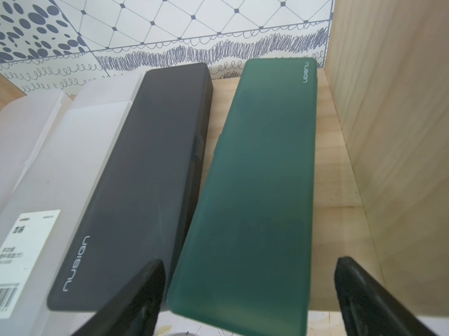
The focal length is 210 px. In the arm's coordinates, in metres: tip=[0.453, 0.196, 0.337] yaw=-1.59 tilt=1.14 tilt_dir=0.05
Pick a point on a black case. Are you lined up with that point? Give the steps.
Black case: pixel (138, 214)
Going straight down, the gripper lands at: (251, 273)
Offset right in the picture ≈ -0.072 m
Offset up in the picture ≈ 0.031 m
Picture right, in the arm's axes = (cos(yaw), sin(yaw)) = (cos(-1.59), sin(-1.59)) = (-0.019, -1.000)
Picture up, in the arm's axes = (-sin(yaw), cos(yaw)) = (1.000, -0.019)
Move = offset right · picture right + offset up · picture up = -0.072 · (-0.019, -1.000) + 0.031 · (1.000, -0.019) = (0.032, 0.071) m
Target = tip + move = (0.453, 0.196) + (0.032, 0.071) = (0.485, 0.267) m
Distance to move = √(0.032² + 0.071²) = 0.078 m
Lined up (within 0.02 m)? 0.078 ≥ 0.02, so no
